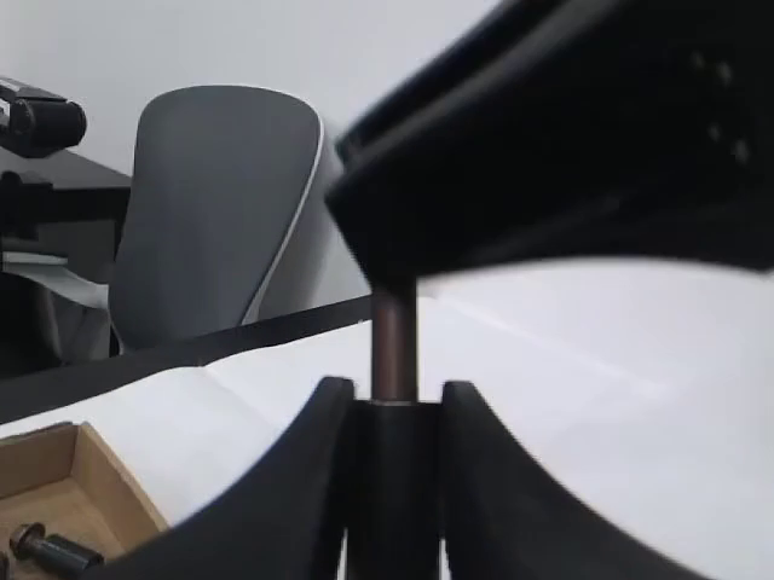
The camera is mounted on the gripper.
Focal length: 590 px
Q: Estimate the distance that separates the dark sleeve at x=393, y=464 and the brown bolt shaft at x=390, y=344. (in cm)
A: 2.1 cm
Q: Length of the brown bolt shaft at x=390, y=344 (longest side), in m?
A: 0.021 m
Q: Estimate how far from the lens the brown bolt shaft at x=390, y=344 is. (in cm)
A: 11.0 cm
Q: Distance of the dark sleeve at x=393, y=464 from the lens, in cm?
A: 10.3 cm
